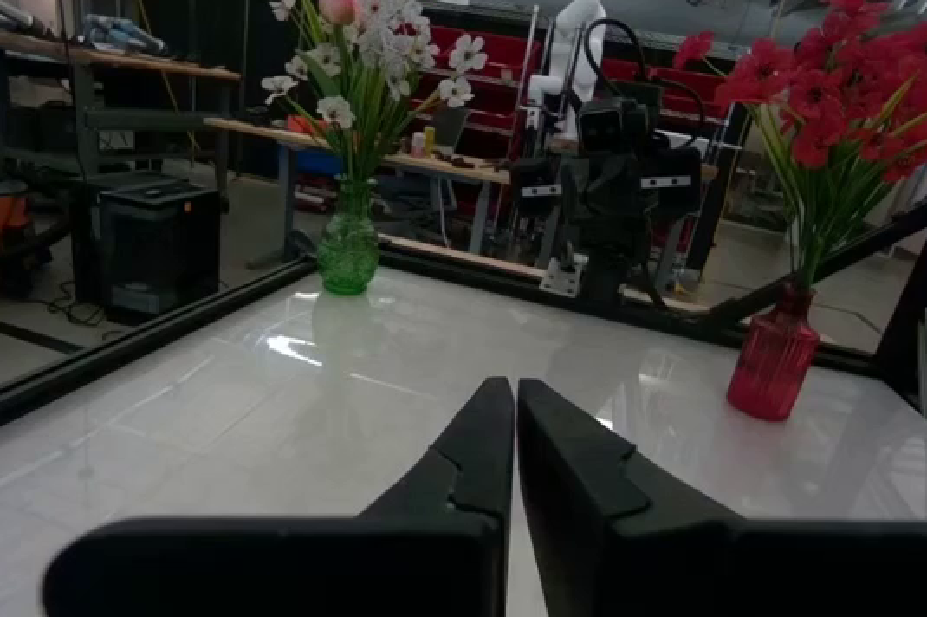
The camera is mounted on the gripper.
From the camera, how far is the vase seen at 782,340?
Approximately 518 millimeters

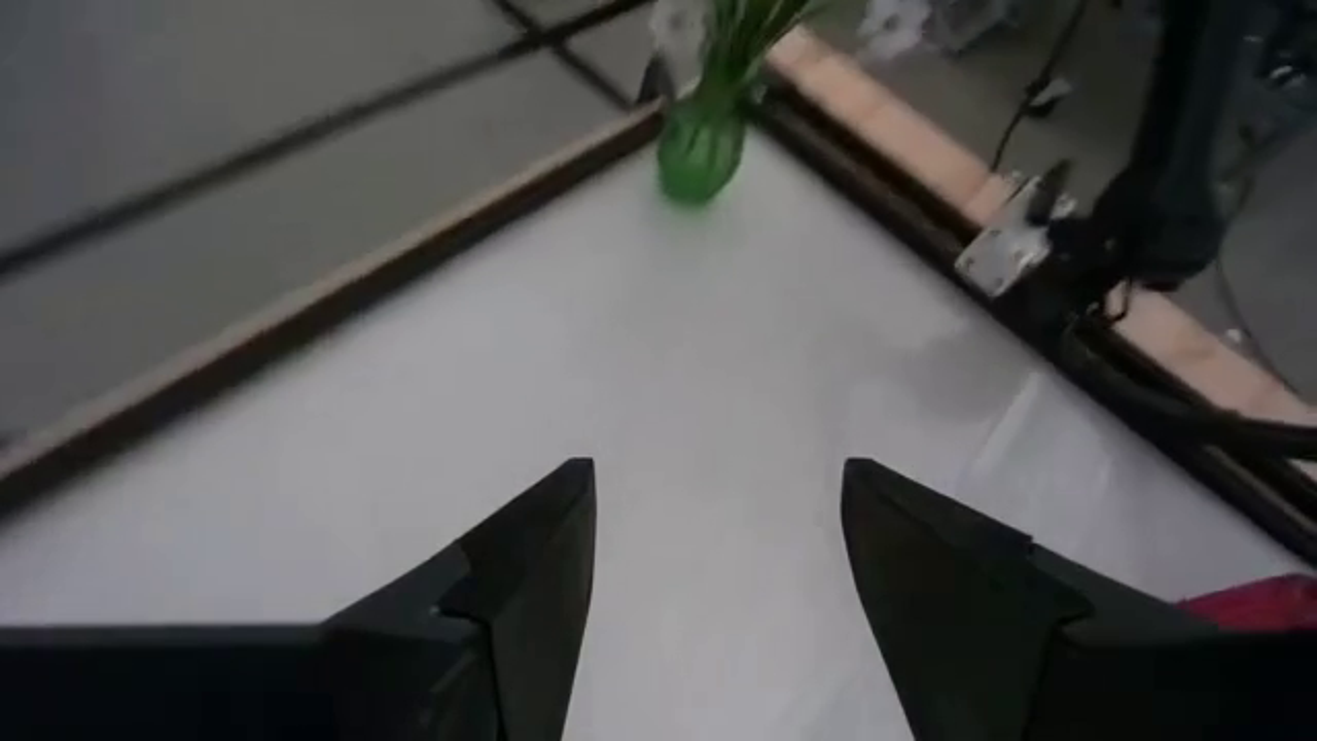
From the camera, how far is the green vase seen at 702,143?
Approximately 550 millimeters

